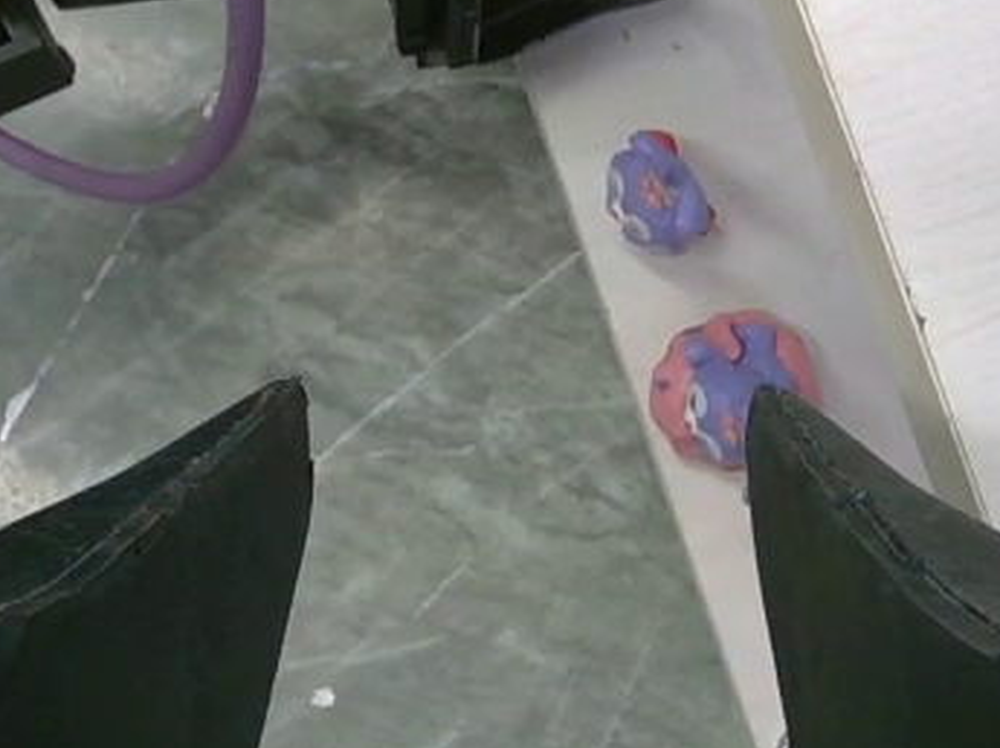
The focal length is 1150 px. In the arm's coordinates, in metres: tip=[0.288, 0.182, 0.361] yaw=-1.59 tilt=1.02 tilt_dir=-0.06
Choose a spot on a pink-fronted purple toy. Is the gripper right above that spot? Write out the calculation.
Pink-fronted purple toy: pixel (708, 372)
Going straight down, the gripper lands at: (507, 433)
Offset right in the image ≈ 0.069 m
Offset up in the image ≈ 0.020 m
Image right, in the arm's axes = (cos(yaw), sin(yaw)) = (cos(-1.59), sin(-1.59)) = (-0.019, -1.000)
Image up, in the arm's axes = (-sin(yaw), cos(yaw)) = (1.000, -0.019)
Move = offset right × image right + offset up × image up = 0.069 × (-0.019, -1.000) + 0.020 × (1.000, -0.019) = (0.019, -0.069) m
Target = tip + move = (0.288, 0.182) + (0.019, -0.069) = (0.307, 0.113) m
Distance to move = √(0.019² + (-0.069)²) = 0.072 m
Lined up (within 0.02 m)? 0.072 ≥ 0.02, so no
